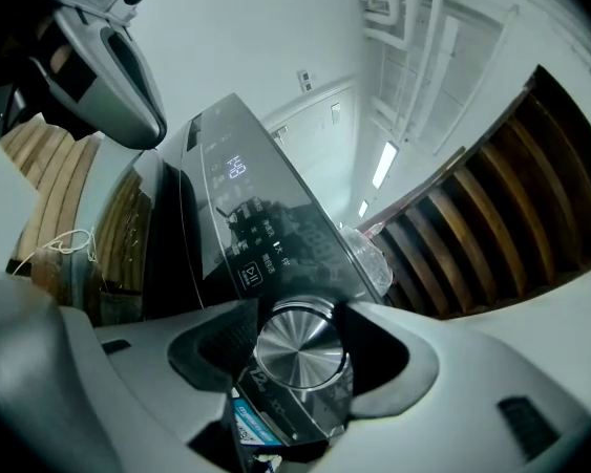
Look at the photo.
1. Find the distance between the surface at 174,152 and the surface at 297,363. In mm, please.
351
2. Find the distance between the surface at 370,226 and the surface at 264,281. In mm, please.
1875
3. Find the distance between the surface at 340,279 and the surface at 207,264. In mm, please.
115
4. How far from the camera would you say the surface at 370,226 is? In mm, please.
1756
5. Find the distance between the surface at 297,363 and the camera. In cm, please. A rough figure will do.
9
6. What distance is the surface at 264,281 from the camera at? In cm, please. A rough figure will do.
12
